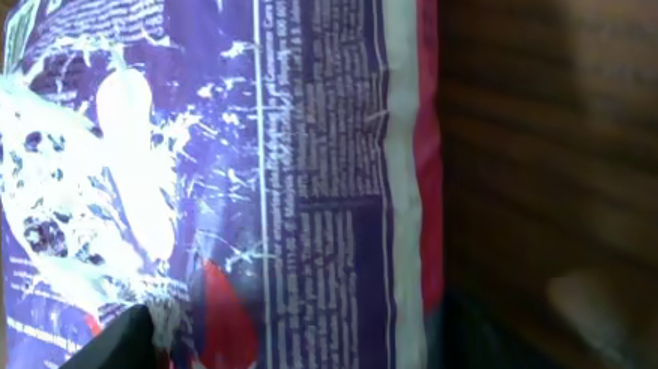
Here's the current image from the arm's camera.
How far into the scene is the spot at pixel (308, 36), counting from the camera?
The spot at pixel (308, 36) appears at a camera distance of 74 millimetres.
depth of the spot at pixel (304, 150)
In this image, the depth of the spot at pixel (304, 150) is roughly 74 millimetres.
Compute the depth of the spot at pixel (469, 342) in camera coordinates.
From the viewpoint of this photo, the spot at pixel (469, 342) is 82 millimetres away.
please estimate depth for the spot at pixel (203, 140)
Judging by eye, the spot at pixel (203, 140) is 80 millimetres from the camera.
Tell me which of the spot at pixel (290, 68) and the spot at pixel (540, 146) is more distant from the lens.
Comparing the spot at pixel (540, 146) and the spot at pixel (290, 68), the more distant object is the spot at pixel (540, 146).
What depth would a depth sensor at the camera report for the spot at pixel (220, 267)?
Seen from the camera, the spot at pixel (220, 267) lies at a depth of 79 millimetres.
